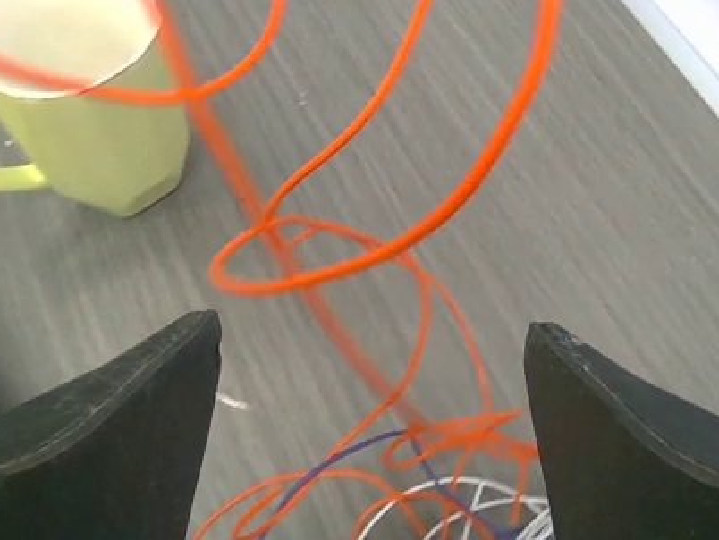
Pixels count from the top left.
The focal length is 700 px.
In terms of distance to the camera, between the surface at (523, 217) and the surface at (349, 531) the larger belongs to the surface at (523, 217).
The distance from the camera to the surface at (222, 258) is 35.9cm.
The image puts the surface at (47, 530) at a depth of 7.5cm.
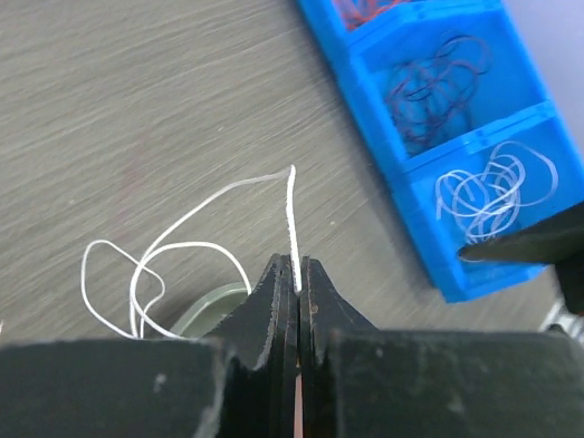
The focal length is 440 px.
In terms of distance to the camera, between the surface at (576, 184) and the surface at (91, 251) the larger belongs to the surface at (576, 184).
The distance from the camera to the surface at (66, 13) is 39.7cm.
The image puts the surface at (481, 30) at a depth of 56.1cm.
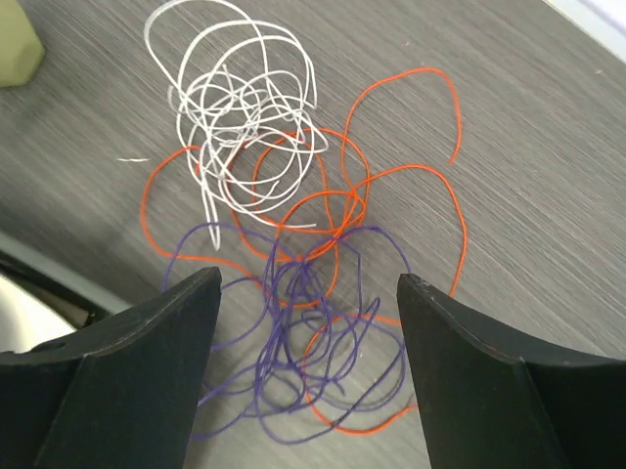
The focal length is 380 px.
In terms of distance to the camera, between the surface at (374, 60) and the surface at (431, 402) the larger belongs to the surface at (374, 60).
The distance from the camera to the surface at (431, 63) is 31.2cm.
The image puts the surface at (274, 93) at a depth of 31.0cm.
